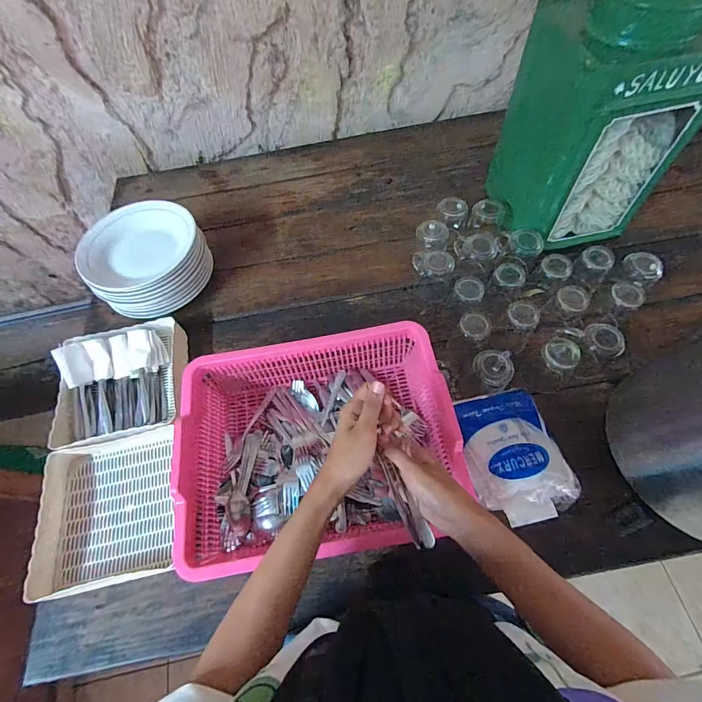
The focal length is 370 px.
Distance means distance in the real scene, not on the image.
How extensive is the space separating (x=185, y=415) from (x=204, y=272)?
35.1 centimetres

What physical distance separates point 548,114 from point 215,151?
33.05 inches

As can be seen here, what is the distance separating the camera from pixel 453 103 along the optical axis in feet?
3.353

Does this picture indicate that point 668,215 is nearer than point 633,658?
No

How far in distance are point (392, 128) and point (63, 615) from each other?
1.265m

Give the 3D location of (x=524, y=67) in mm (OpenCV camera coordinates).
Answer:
(306, -498, 647)

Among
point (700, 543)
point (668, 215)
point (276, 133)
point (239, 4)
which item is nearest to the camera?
point (700, 543)

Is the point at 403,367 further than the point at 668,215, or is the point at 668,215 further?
the point at 668,215

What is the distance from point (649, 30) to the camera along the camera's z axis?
0.495 meters

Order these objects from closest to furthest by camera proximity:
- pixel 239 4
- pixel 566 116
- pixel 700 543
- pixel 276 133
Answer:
pixel 700 543
pixel 566 116
pixel 239 4
pixel 276 133

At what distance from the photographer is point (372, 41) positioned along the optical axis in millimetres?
855

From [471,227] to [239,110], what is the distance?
663mm

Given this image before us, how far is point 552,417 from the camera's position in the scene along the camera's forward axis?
64.3 centimetres

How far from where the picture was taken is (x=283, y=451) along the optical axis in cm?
58.2

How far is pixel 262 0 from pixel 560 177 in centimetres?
68.8

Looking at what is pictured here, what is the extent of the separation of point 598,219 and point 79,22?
3.620ft

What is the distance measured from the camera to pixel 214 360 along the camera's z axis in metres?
0.604

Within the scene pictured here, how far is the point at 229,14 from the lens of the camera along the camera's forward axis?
756 mm

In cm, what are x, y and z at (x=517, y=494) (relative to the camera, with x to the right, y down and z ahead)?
(23.5, 20.2, 51.9)

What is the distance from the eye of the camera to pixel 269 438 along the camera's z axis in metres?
0.613

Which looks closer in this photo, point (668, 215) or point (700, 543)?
point (700, 543)

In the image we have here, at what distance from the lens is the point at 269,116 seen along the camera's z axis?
38.42 inches

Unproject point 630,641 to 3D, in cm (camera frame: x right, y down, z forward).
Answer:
(23.2, 24.2, 30.6)
